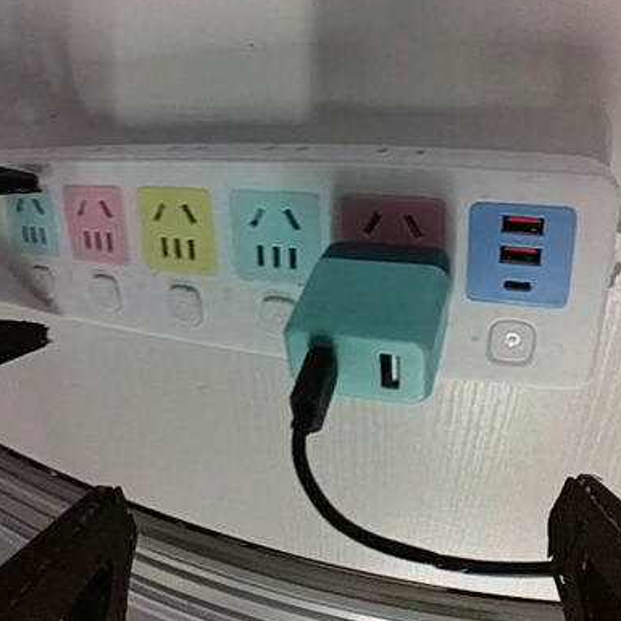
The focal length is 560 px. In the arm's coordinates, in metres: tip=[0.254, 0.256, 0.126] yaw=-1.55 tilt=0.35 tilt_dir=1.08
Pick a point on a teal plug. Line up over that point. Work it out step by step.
Teal plug: at (373, 304)
Spot straight below the gripper: (402, 381)
Error right in the image: about -0.011 m
Error up in the image: about 0.018 m
Image right, in the arm's axes = (cos(yaw), sin(yaw)) = (cos(-1.55), sin(-1.55)) = (0.021, -1.000)
Image up, in the arm's axes = (-sin(yaw), cos(yaw)) = (1.000, 0.021)
Move = error right * image right + error up * image up = -0.011 * (0.021, -1.000) + 0.018 * (1.000, 0.021) = (0.018, 0.011) m
New position = tip + move = (0.254, 0.256) + (0.018, 0.011) = (0.272, 0.267) m
Length of the move = sqrt(0.018^2 + 0.011^2) = 0.021 m
Lined up already (within 0.02 m)? 0.021 >= 0.02, so no
